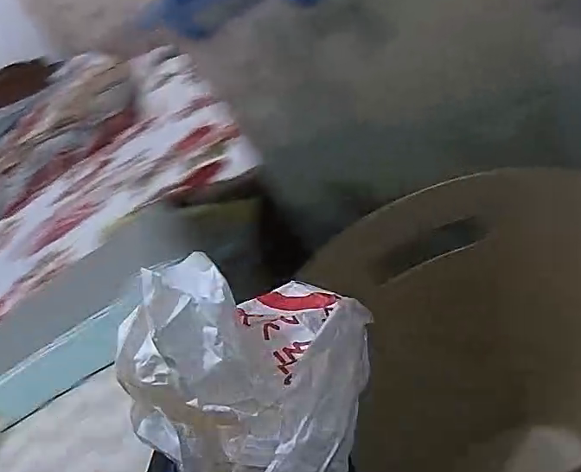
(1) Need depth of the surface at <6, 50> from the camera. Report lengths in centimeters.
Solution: Somewhere near 218 centimeters.
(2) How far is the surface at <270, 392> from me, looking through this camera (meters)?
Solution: The depth is 0.10 meters.
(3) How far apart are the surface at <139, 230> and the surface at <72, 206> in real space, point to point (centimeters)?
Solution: About 63 centimeters.
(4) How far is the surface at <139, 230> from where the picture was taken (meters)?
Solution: That's 0.50 meters.
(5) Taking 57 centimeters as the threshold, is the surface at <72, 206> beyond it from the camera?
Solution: Yep
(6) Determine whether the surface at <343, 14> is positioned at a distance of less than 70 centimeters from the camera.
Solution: Yep
